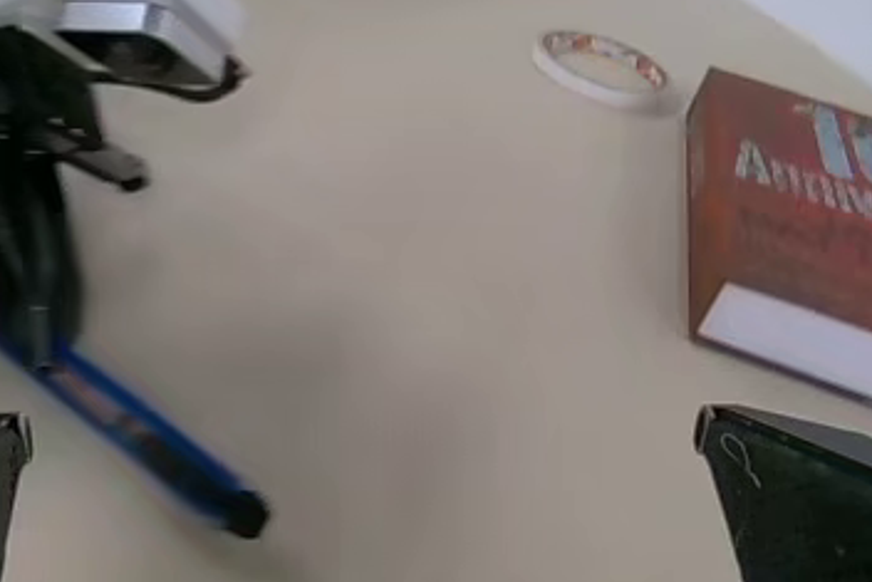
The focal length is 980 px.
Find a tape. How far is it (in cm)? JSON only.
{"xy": [556, 43], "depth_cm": 63.1}
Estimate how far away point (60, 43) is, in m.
0.288
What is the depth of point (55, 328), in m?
0.295
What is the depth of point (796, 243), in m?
0.427
